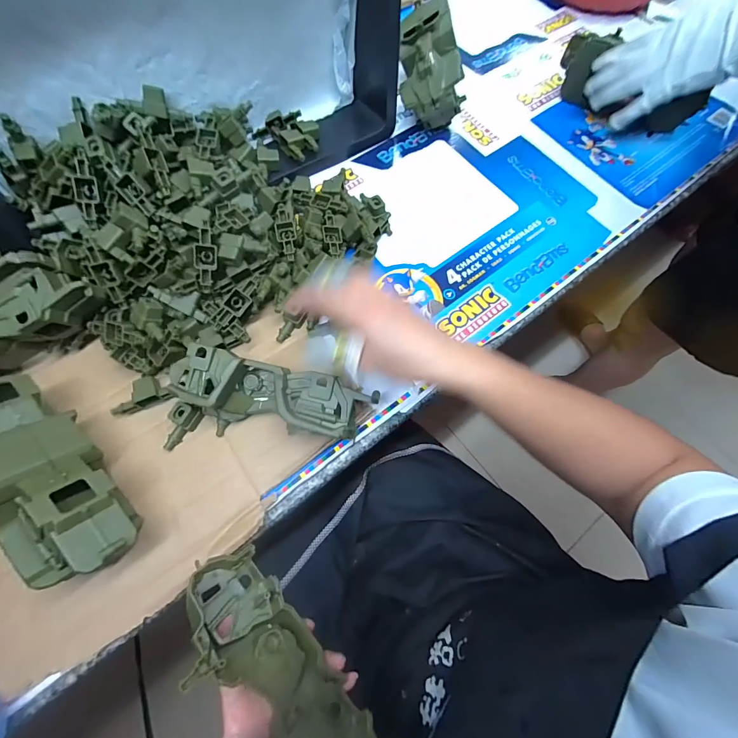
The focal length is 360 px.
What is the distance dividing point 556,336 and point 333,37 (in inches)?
42.80

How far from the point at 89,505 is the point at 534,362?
1297mm

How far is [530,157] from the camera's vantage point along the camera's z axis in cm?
48.3

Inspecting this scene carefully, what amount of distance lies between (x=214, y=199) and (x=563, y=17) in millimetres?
638

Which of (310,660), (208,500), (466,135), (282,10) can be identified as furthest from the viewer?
(466,135)

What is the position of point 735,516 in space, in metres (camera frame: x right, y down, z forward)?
(0.228, 0.092, 0.225)

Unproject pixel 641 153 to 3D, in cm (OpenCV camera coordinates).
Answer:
(36.5, -28.9, 48.4)

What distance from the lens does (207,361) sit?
327mm

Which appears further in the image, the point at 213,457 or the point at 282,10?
the point at 282,10

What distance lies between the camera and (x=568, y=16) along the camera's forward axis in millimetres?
575

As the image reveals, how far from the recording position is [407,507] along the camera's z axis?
0.44 meters

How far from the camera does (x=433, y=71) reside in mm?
433

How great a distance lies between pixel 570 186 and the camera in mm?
471

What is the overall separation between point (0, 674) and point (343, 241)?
0.48 m

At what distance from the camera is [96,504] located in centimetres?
27.3

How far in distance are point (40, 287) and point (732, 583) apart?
0.52m

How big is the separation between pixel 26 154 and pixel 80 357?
191mm

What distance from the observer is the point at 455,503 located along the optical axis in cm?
43.6

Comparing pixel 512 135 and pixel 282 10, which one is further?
pixel 512 135

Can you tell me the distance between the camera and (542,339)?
1.27 m

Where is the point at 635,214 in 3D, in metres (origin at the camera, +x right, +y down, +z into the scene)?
(0.331, -0.192, 0.449)

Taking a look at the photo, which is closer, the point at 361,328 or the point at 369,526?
the point at 361,328

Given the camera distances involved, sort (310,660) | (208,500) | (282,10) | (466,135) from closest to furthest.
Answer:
(310,660) < (208,500) < (282,10) < (466,135)
